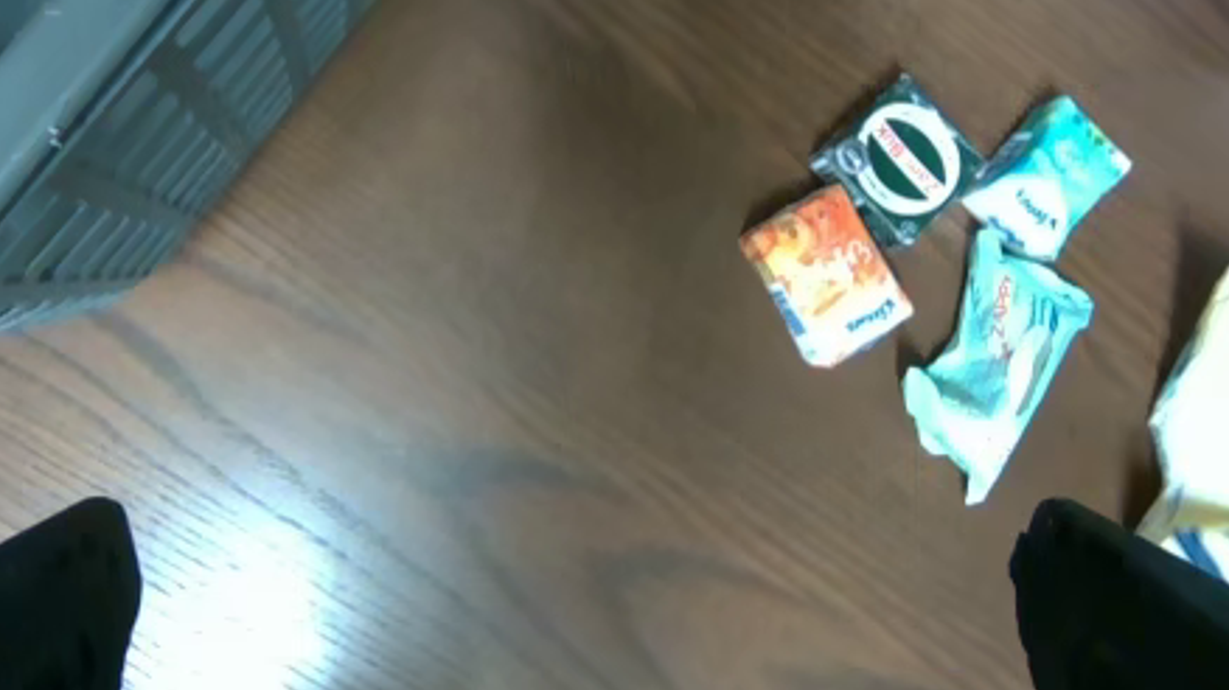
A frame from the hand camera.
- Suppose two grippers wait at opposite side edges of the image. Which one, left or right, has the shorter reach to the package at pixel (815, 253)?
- right
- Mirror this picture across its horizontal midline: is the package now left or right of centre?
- right
